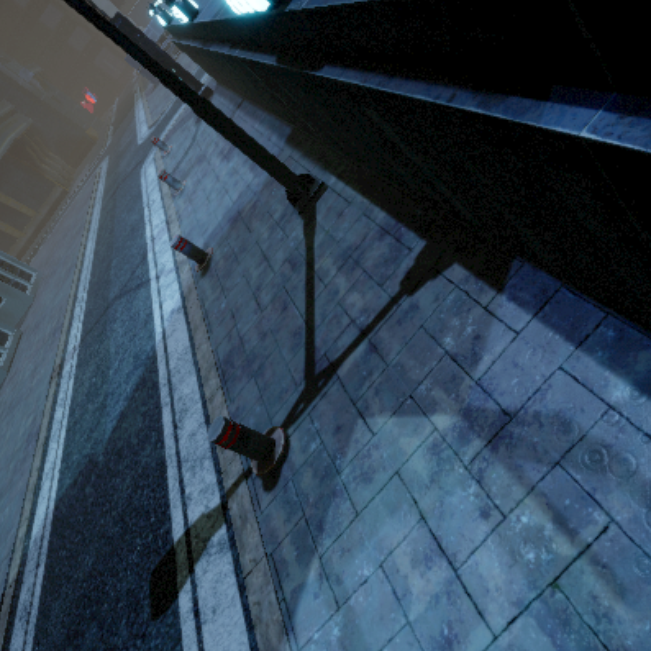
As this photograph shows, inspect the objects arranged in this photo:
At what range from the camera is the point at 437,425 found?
11.4 feet

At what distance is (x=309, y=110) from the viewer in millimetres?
5627

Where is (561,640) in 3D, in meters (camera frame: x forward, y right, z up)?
(2.25, 1.09, -1.46)

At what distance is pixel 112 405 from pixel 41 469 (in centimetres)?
255

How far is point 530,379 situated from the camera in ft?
10.1

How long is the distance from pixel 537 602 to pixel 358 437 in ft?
6.08

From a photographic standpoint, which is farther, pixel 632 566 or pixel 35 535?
pixel 35 535

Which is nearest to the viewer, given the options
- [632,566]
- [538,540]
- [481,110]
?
[481,110]

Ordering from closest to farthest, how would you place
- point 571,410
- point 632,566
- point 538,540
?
point 632,566, point 538,540, point 571,410

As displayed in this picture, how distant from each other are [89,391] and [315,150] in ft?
20.6

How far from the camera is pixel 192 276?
9200mm

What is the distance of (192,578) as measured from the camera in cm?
478

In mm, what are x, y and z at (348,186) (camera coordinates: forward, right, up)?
(6412, 310, 1669)

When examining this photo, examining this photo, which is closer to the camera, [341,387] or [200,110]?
[341,387]

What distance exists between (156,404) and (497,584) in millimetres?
5879

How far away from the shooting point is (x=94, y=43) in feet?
217

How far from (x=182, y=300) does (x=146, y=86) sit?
35402mm

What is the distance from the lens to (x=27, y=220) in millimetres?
42165

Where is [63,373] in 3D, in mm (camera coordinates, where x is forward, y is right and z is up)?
(13047, -5998, -1144)

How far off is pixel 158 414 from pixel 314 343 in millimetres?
3151

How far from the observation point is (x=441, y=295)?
4.10m

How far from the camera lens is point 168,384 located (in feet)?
24.9

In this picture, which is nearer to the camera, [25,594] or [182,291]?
[25,594]
